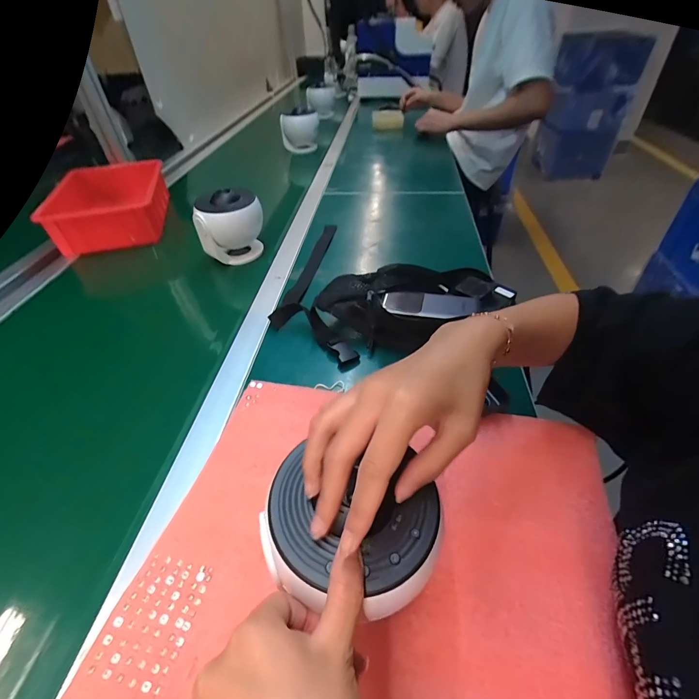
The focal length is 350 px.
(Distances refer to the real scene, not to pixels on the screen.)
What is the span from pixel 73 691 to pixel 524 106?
136.6 centimetres

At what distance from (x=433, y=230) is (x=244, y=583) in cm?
70.5

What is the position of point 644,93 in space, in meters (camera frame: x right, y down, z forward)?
(1.300, -1.127, 1.562)

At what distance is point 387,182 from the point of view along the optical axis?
1.06 meters

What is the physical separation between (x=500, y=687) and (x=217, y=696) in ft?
0.65

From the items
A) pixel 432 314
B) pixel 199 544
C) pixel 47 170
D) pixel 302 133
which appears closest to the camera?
pixel 199 544

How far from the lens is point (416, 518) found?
0.694ft

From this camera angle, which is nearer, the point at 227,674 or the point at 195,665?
the point at 227,674

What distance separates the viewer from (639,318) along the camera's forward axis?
270 mm

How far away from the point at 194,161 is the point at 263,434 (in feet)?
4.12

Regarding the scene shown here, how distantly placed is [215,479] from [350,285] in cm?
30.2

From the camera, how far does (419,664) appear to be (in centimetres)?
24.4

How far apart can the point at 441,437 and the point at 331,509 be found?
2.92 inches

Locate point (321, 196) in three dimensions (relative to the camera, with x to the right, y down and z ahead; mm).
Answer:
(-72, -390, 905)

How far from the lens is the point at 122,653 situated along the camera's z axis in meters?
0.26

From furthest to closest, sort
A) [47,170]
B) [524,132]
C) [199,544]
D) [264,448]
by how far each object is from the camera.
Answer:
[47,170] > [524,132] > [264,448] > [199,544]

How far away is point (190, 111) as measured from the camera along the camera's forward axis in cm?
124.6

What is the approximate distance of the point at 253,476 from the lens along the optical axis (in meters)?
0.35

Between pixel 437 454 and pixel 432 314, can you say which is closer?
pixel 437 454

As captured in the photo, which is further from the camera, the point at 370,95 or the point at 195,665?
the point at 370,95

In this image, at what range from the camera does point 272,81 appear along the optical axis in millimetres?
2234

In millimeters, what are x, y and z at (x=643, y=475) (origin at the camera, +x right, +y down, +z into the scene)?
(265, 114, 319)

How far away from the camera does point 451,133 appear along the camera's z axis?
1.18 metres
